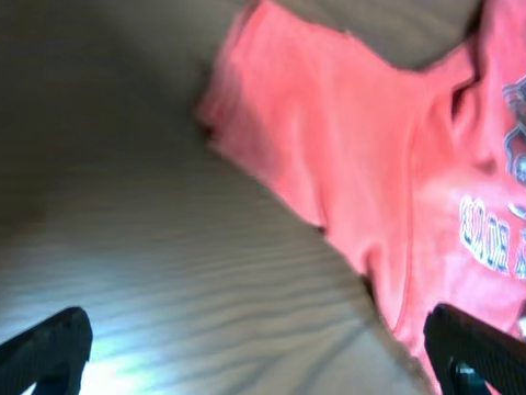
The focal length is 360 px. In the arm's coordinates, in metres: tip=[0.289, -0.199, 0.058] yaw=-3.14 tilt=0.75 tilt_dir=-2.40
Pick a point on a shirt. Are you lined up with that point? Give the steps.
Shirt: pixel (377, 165)
Going straight down, the gripper lands at: (165, 278)
Error right in the image ≈ 0.136 m
Error up in the image ≈ 0.059 m
Image right, in the arm's axes = (cos(yaw), sin(yaw)) = (cos(-3.14), sin(-3.14)) = (-1.000, -0.002)
Image up, in the arm's axes = (-sin(yaw), cos(yaw)) = (0.002, -1.000)
Move = error right · image right + error up · image up = 0.136 · (-1.000, -0.002) + 0.059 · (0.002, -1.000) = (-0.136, -0.059) m
New position = tip + move = (0.289, -0.199) + (-0.136, -0.059) = (0.153, -0.258) m
Length of the move = √((-0.136)² + (-0.059)²) = 0.148 m
Lined up (within 0.02 m)? 0.148 ≥ 0.02, so no
